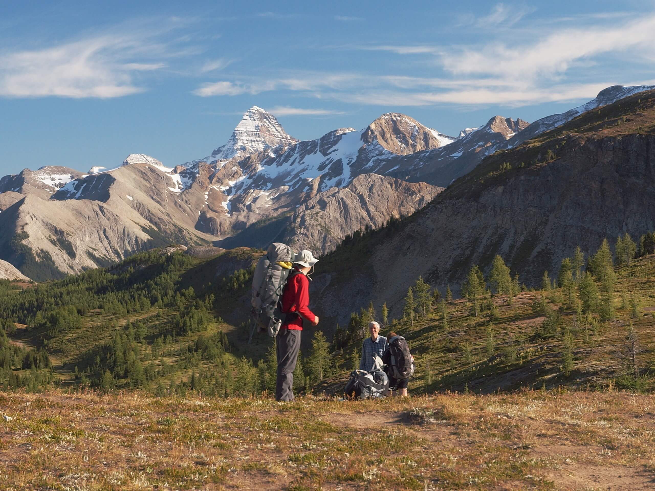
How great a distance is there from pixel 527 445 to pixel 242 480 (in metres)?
7.66

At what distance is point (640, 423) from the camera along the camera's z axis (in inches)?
680

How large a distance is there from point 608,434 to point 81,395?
18.8 metres

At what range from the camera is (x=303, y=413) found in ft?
59.9

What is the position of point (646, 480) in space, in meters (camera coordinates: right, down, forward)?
(7.11, 5.23, 12.10)

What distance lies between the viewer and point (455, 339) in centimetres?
5706

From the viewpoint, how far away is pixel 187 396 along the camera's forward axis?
2383 cm

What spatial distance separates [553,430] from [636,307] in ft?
102

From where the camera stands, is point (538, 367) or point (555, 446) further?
point (538, 367)

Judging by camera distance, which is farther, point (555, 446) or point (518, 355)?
point (518, 355)

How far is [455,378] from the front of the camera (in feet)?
137

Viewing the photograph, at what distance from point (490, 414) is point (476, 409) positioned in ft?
3.27

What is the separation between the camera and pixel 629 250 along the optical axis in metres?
79.7

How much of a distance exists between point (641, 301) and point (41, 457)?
164ft

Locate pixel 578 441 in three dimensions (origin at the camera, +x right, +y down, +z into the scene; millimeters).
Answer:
(6924, 5407, 14984)

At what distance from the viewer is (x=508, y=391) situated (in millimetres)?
28938

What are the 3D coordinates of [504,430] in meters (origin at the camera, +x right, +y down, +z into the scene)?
(5.18, 5.41, 15.91)

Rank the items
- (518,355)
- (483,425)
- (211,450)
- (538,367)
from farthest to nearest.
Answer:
(518,355)
(538,367)
(483,425)
(211,450)

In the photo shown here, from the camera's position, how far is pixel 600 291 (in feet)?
181

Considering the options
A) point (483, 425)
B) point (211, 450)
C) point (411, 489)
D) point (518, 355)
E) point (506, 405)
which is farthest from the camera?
point (518, 355)

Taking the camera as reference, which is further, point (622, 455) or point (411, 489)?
point (622, 455)

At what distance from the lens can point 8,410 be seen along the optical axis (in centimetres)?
1761

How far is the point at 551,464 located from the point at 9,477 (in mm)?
11955
